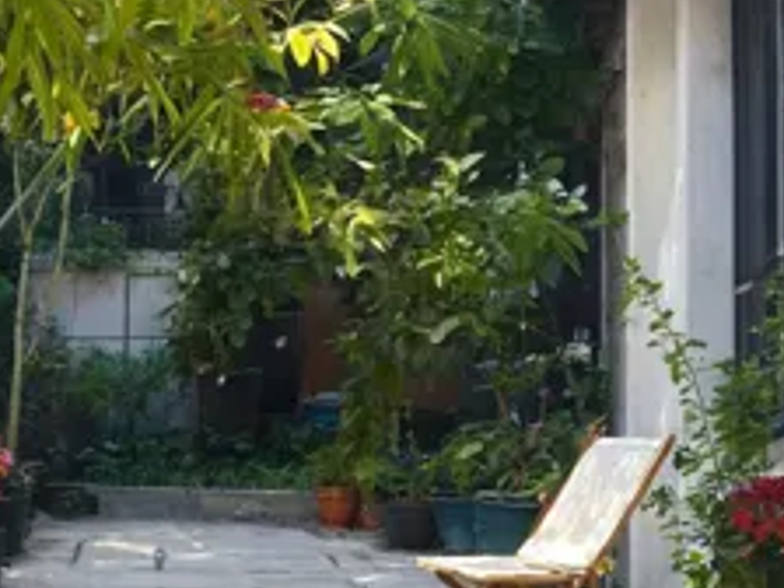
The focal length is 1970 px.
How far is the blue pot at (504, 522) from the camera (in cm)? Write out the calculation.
Endpoints: (473, 514), (540, 514)
Real span ≈ 30.2 cm
Span in pixels = 540 − 473 = 67 px
Distance from the camera = focal length × real span / span in pixels = 1970 × 30.2 / 67 = 888.0 cm
